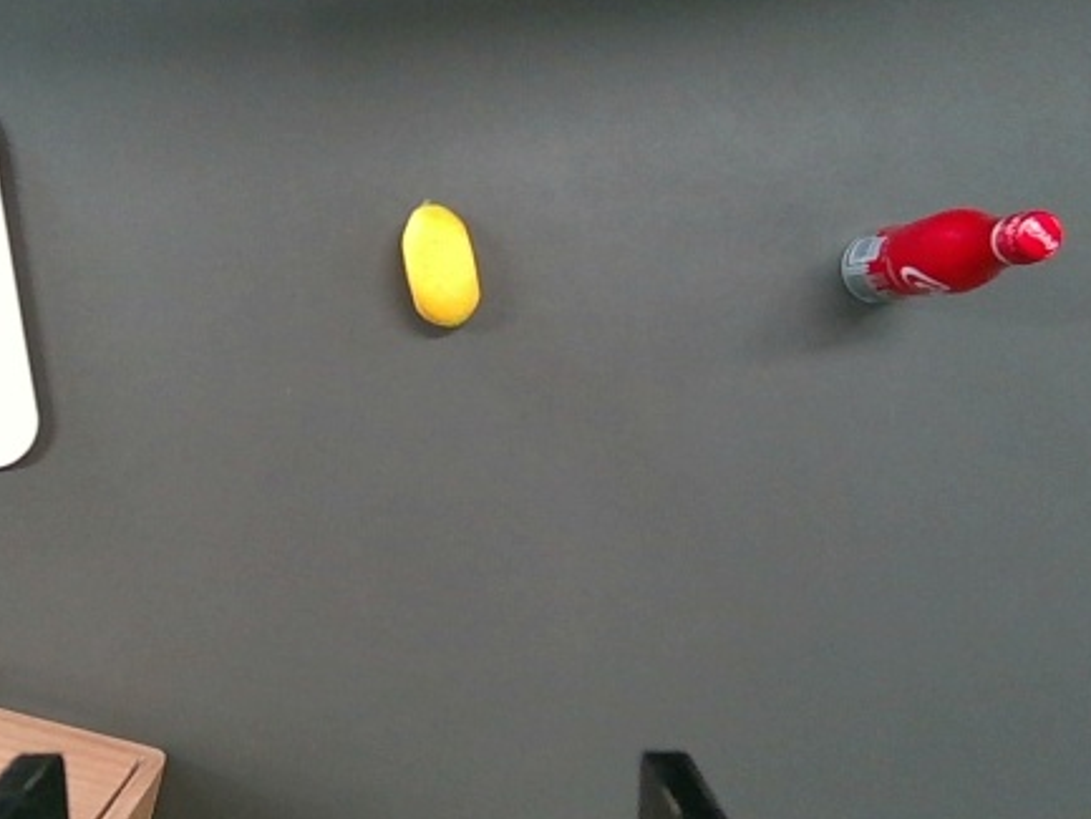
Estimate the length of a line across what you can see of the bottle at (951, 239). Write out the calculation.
True span ≈ 4.8 cm
Edges: (947, 210), (958, 290)
Apparent span = √((958 - 947)² + (290 - 210)²) = 81 px
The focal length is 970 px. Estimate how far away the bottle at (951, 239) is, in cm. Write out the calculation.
Distance = focal length × true span / apparent span = 970 × 4.8 / 81 = 57.5 cm
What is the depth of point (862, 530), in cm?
70.5
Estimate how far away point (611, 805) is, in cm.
71.7
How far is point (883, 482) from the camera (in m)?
0.703
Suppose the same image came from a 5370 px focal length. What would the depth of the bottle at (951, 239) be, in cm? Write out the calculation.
Distance = focal length × true span / apparent span = 5370 × 4.8 / 81 = 318.2 cm
